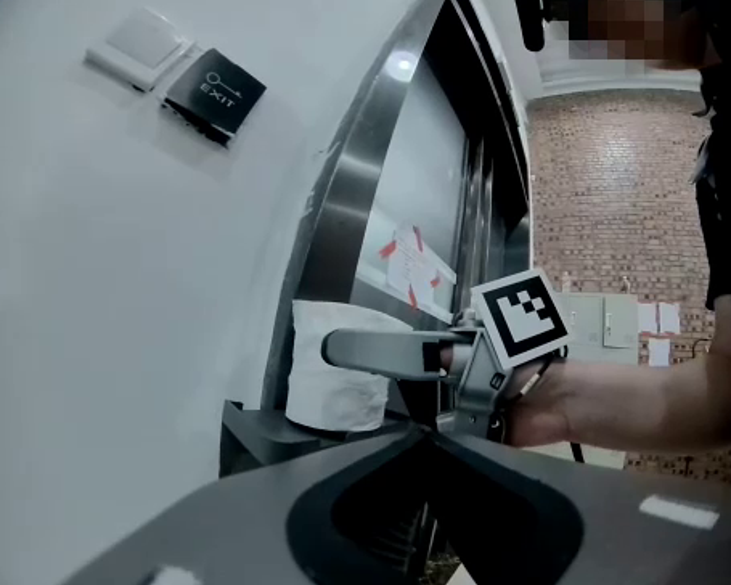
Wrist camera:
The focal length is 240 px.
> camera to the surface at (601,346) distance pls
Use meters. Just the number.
1.52
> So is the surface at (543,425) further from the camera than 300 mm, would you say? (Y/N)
N.
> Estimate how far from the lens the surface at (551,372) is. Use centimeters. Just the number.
13
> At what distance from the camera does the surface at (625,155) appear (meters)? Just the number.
1.90
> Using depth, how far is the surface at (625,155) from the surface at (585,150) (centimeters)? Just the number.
59
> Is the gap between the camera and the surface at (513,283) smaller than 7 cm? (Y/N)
N.
